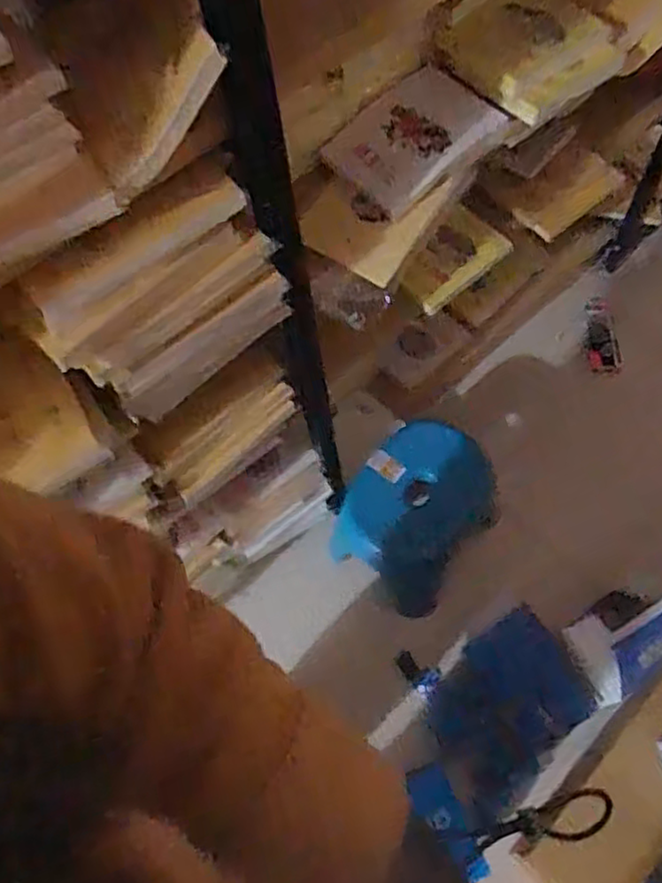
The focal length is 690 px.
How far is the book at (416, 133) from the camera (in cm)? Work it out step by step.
Edge pixels: (351, 185), (476, 94)
True size ≈ 18.2 cm
Size in the image = sqrt((476 - 351)^2 + (185 - 94)^2) = 155 px
Distance = focal length * true size / size in the image = 690 * 18.2 / 155 = 81.0 cm
